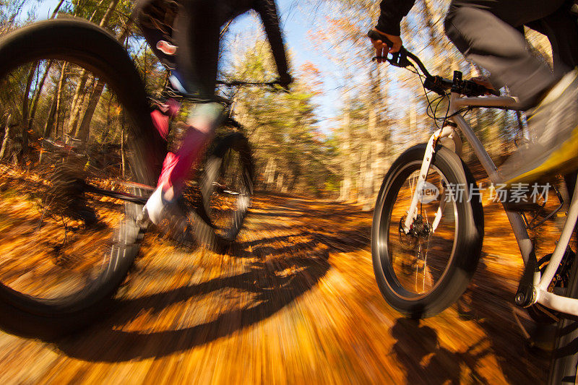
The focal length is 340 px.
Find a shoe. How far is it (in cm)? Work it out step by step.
Location: (167, 214)
Edges: (146, 203), (192, 238)
Apparent span = sqrt((192 - 146)**2 + (238 - 203)**2) = 58 px
Actual span ~ 21.3 cm
Distance = focal length * actual span / apparent span = 340 * 21.3 / 58 = 124.9 cm
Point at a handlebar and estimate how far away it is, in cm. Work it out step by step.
Location: (430, 79)
Edges: (367, 34), (498, 94)
Apparent span = sqrt((498 - 367)**2 + (94 - 34)**2) = 144 px
Actual span ~ 57.7 cm
Distance = focal length * actual span / apparent span = 340 * 57.7 / 144 = 136.2 cm
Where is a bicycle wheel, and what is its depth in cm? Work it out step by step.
Location: (426, 247)
Edges: (417, 316), (438, 147)
Apparent span = sqrt((438 - 417)**2 + (316 - 147)**2) = 170 px
Actual span ~ 72.0 cm
Distance = focal length * actual span / apparent span = 340 * 72.0 / 170 = 144.0 cm
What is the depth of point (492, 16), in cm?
102.4
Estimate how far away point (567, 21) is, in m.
1.057
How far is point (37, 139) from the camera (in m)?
1.233
